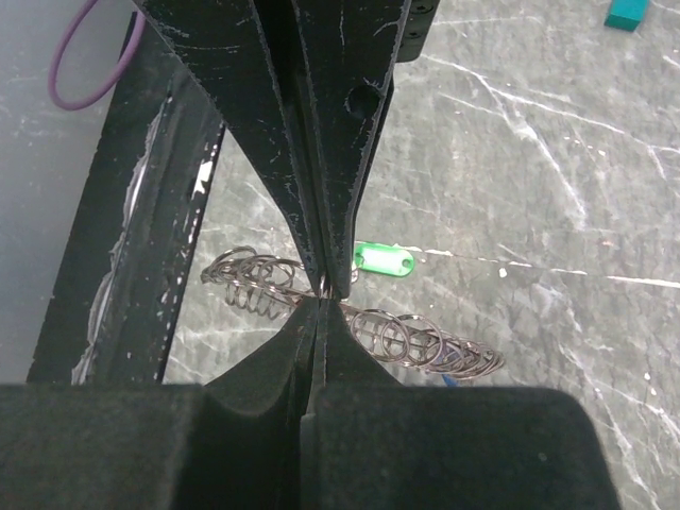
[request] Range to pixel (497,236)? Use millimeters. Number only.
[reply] 365
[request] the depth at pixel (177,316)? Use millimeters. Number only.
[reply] 385
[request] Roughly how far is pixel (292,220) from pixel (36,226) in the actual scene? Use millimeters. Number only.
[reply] 391
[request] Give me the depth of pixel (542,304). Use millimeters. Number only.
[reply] 349
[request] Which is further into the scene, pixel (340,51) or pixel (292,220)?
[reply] pixel (292,220)
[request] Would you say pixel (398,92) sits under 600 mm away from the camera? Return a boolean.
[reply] True
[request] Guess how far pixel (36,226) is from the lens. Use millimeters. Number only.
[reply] 419
